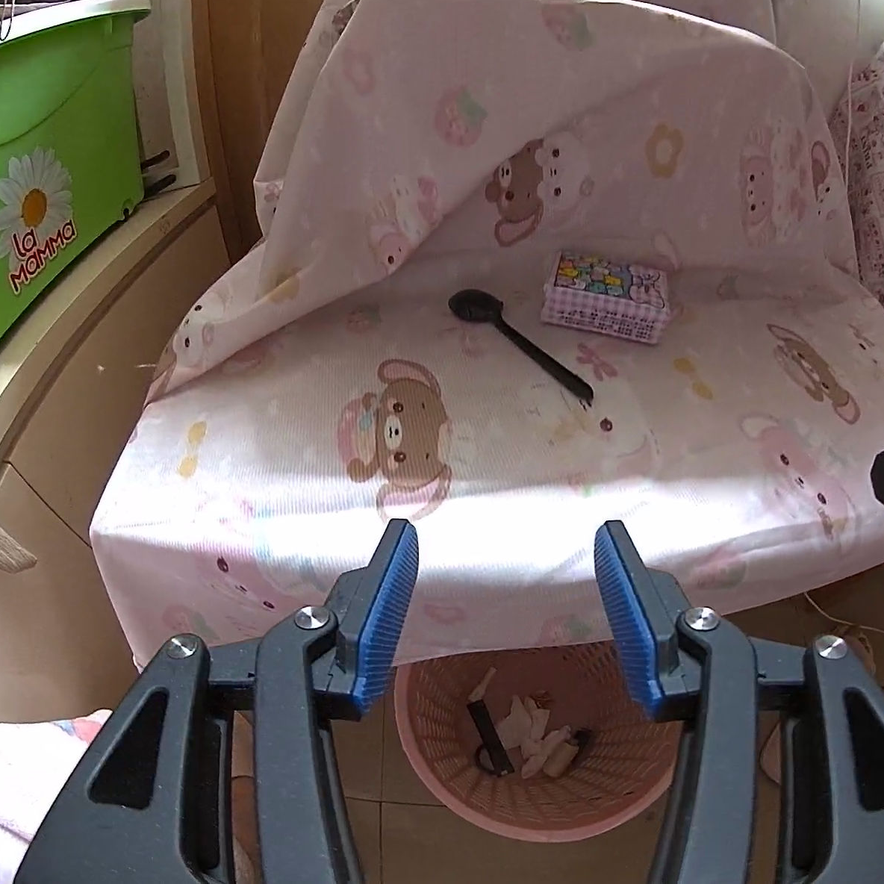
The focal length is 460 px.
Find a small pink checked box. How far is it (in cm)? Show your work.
Location: (608, 296)
Opposite edges: (545, 284), (671, 310)
Span in the image = sqrt((671 - 545)^2 + (310 - 284)^2) = 129 px
Actual span: about 7.3 cm
Distance from the camera = focal length * actual span / span in the image = 460 * 7.3 / 129 = 26.0 cm
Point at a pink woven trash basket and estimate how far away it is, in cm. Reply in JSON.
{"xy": [432, 780], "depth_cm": 24.6}
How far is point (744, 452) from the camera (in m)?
0.207
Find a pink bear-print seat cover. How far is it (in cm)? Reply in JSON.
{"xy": [432, 437], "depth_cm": 20.4}
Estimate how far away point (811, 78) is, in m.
0.351
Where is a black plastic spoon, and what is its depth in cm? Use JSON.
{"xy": [478, 307], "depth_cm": 27.2}
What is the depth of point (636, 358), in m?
0.253
